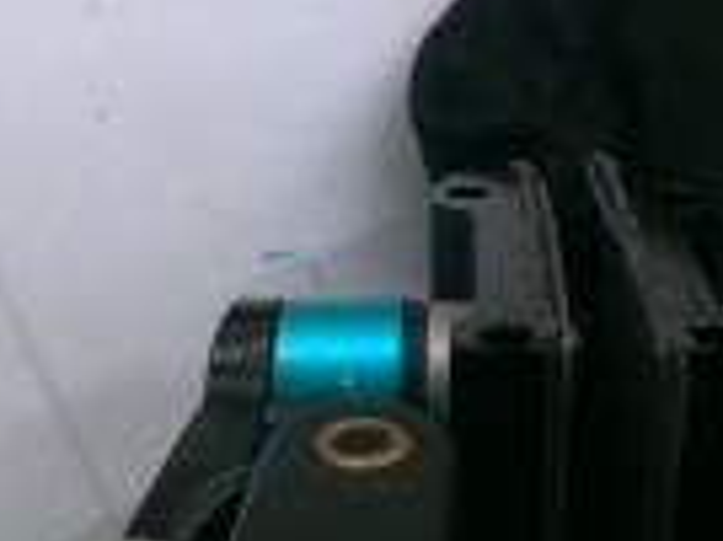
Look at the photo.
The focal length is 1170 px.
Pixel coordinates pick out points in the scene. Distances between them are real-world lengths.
<question>Distance between pixel (93, 270) and pixel (602, 77) please</question>
<answer>around 0.051 meters</answer>
<question>Which sits in front relative to the camera, pixel (639, 254) or pixel (425, 120)?</question>
<answer>pixel (639, 254)</answer>
<question>Which is the closer of the two, pixel (602, 77) or pixel (629, 345)?</question>
<answer>pixel (629, 345)</answer>
<question>What's the distance from my viewpoint to pixel (93, 270)?</question>
<answer>around 0.111 meters</answer>
<question>Report the depth value at pixel (490, 141).</question>
<answer>around 0.102 meters</answer>
<question>I want to know how far pixel (83, 307) is from the camera.</question>
<answer>around 0.109 meters</answer>
